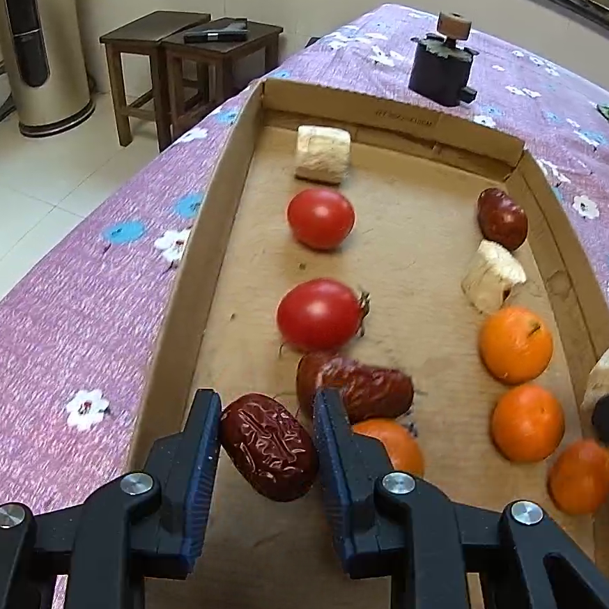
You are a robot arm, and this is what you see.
What's the depth of the cork-like knob near (x=451, y=24) in this frame?
(A) 26 inches
(B) 6 inches
(C) 3 inches
(D) 13 inches
-> (D)
Is the wrinkled dark red date near (x=265, y=442) small enough across to fit a 0.41 inches opening?
(A) Yes
(B) No
-> (B)
How far does the cardboard tray near (x=265, y=590) lie from the point of view of this shot?
(A) 2 inches
(B) 3 inches
(C) 5 inches
-> (C)
